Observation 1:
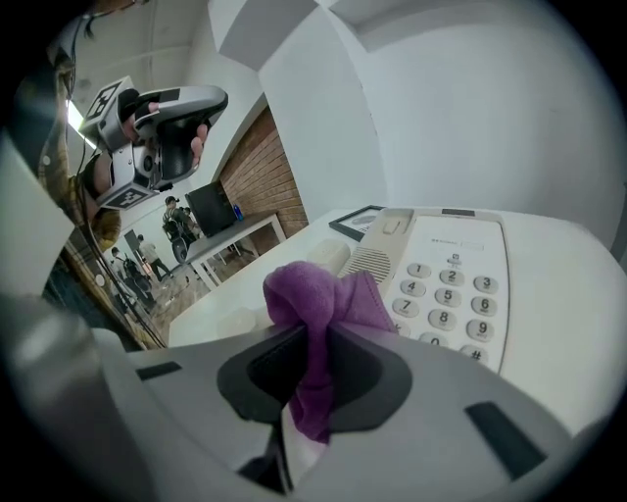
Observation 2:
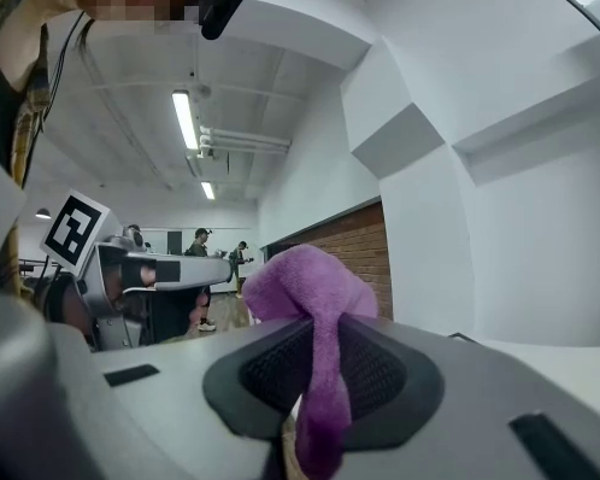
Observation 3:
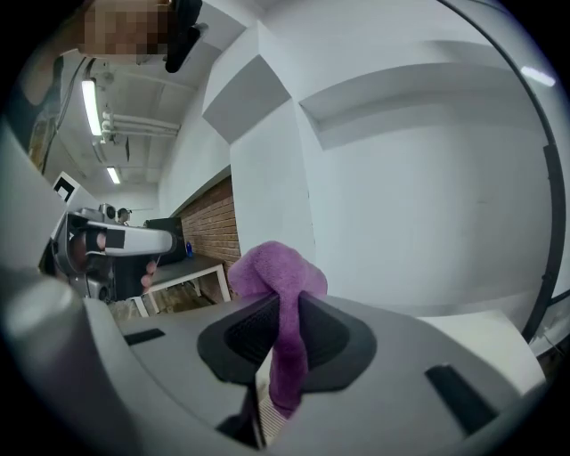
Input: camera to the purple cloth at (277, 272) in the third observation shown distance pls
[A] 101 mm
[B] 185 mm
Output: A
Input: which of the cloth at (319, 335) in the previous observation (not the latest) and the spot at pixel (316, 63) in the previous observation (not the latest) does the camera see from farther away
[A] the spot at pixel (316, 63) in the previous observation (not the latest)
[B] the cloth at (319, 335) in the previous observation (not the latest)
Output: A
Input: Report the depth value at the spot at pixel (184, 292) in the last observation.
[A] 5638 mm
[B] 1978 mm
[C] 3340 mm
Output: B
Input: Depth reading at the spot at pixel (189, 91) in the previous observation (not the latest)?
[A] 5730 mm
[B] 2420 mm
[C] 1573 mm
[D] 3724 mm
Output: C
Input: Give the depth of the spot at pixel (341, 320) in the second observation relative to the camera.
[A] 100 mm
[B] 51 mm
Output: A
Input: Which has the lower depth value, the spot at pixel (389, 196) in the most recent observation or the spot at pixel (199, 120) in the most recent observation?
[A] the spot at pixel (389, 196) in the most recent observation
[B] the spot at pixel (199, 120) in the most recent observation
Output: A
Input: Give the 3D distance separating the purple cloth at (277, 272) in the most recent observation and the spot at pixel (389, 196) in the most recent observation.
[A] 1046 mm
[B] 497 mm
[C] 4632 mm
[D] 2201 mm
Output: B
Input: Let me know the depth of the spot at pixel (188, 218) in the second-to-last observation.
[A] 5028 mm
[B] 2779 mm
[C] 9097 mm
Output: A
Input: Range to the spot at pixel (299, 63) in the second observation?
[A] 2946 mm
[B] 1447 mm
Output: B
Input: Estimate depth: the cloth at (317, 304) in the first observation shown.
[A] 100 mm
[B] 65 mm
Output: A
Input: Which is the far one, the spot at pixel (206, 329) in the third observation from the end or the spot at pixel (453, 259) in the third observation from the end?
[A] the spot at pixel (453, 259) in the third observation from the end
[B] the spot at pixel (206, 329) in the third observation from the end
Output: B
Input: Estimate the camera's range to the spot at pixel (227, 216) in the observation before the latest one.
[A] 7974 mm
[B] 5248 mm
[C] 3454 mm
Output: B
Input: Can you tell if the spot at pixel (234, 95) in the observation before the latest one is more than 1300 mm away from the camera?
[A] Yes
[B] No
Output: A
